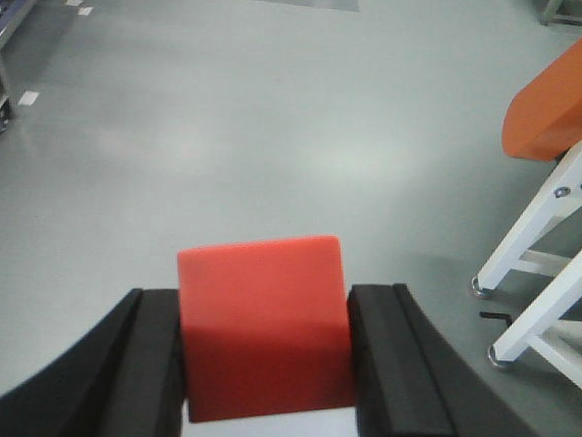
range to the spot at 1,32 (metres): 1.40
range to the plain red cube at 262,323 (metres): 0.11
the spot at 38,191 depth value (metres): 1.37
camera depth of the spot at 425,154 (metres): 1.70
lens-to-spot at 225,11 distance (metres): 2.11
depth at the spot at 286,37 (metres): 2.05
